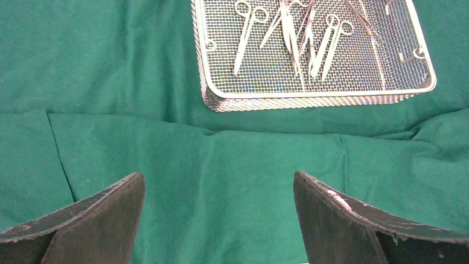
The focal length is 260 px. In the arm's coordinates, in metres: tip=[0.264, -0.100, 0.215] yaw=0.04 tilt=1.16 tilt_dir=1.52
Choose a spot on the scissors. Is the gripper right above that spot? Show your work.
Scissors: pixel (250, 16)
Going straight down, the gripper lands at: (192, 197)
Gap right in the picture ≈ 0.091 m
Gap up in the picture ≈ 0.291 m
Picture right, in the arm's axes = (cos(yaw), sin(yaw)) = (cos(0.04), sin(0.04)) = (0.999, 0.040)
Picture up, in the arm's axes = (-sin(yaw), cos(yaw)) = (-0.040, 0.999)
Move = gap right × picture right + gap up × picture up = 0.091 × (0.999, 0.040) + 0.291 × (-0.040, 0.999) = (0.079, 0.294) m
New position = tip + move = (0.264, -0.100) + (0.079, 0.294) = (0.343, 0.194) m
Length of the move = √(0.079² + 0.294²) = 0.304 m
Lined up (within 0.02 m)? 0.304 ≥ 0.02, so no
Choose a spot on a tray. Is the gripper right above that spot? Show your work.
Tray: pixel (378, 75)
Going straight down, the gripper lands at: (192, 197)
Gap right in the picture ≈ 0.321 m
Gap up in the picture ≈ 0.211 m
Picture right, in the arm's axes = (cos(yaw), sin(yaw)) = (cos(0.04), sin(0.04)) = (0.999, 0.040)
Picture up, in the arm's axes = (-sin(yaw), cos(yaw)) = (-0.040, 0.999)
Move = gap right × picture right + gap up × picture up = 0.321 × (0.999, 0.040) + 0.211 × (-0.040, 0.999) = (0.312, 0.224) m
New position = tip + move = (0.264, -0.100) + (0.312, 0.224) = (0.576, 0.124) m
Length of the move = √(0.312² + 0.224²) = 0.384 m
Lined up (within 0.02 m)? 0.384 ≥ 0.02, so no
